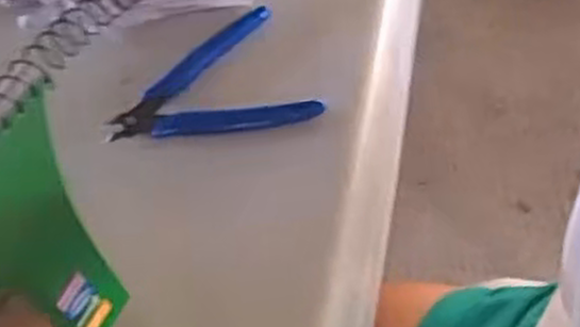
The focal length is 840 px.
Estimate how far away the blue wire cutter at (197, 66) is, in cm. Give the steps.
Edges: (110, 139), (325, 106)
True span across the view: about 12.9 cm
Apparent span = sqrt((325 - 110)^2 + (139 - 106)^2) = 218 px
Depth = focal length * true span / apparent span = 840 * 12.9 / 218 = 49.7 cm
